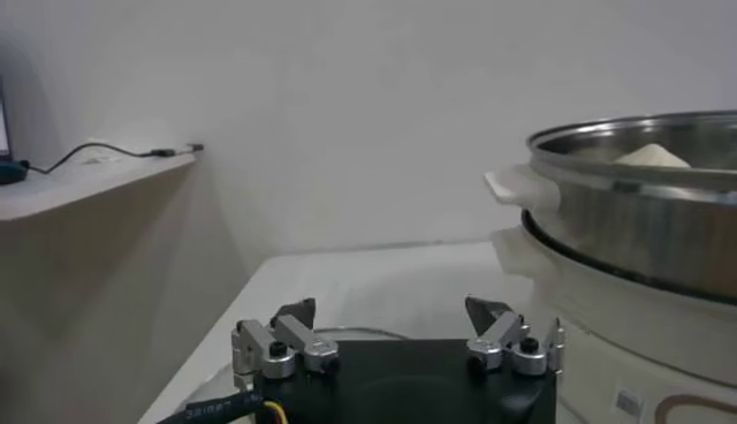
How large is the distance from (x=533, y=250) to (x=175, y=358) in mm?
853

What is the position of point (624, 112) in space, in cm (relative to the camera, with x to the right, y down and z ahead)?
(41.8, -17.2, 61.4)

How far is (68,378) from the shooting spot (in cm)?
91.8

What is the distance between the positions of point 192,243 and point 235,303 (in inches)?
10.00

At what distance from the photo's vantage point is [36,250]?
2.685 ft

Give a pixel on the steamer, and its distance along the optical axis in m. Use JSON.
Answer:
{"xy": [645, 218], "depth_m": 0.225}

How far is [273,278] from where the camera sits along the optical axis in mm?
652

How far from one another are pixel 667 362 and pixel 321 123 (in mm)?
574

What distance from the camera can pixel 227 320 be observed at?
1.776 feet

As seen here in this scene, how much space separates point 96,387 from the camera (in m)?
0.918

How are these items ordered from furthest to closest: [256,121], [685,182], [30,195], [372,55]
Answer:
[256,121], [372,55], [30,195], [685,182]

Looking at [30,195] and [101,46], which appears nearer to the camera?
[30,195]

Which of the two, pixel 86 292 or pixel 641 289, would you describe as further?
pixel 86 292

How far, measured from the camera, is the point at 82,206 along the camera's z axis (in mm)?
774

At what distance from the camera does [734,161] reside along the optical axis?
38.7 cm

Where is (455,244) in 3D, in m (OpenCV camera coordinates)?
(0.160, 0.049, 0.700)

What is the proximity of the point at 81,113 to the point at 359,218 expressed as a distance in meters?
0.569

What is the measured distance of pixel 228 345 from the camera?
1.595 ft
